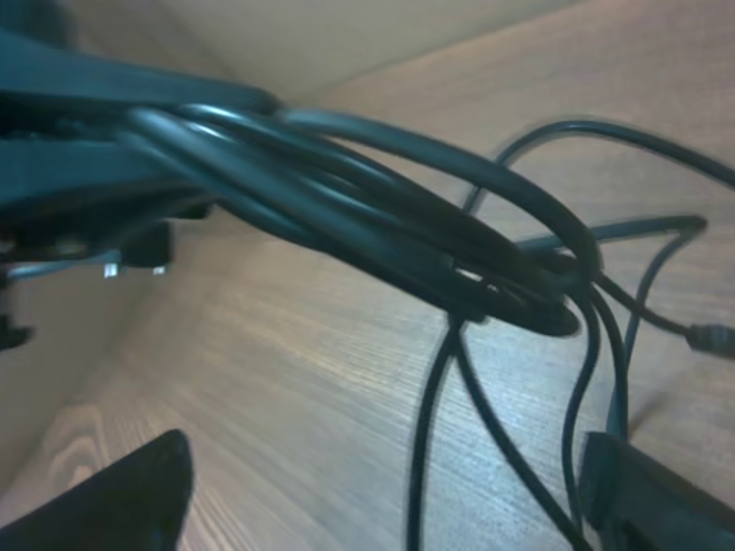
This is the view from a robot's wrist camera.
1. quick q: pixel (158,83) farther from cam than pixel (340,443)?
nope
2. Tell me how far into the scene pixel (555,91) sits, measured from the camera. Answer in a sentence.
It's roughly 38.4 cm from the lens.
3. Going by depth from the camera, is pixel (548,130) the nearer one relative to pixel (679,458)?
nope
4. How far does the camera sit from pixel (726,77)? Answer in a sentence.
Its depth is about 28.2 cm.
